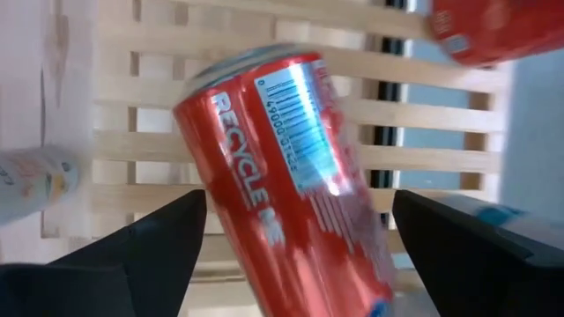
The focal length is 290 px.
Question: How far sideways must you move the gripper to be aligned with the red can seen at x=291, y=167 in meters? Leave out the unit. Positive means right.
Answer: -0.007

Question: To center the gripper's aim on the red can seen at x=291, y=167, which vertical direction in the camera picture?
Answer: up

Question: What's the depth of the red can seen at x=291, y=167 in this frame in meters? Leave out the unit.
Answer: 0.090

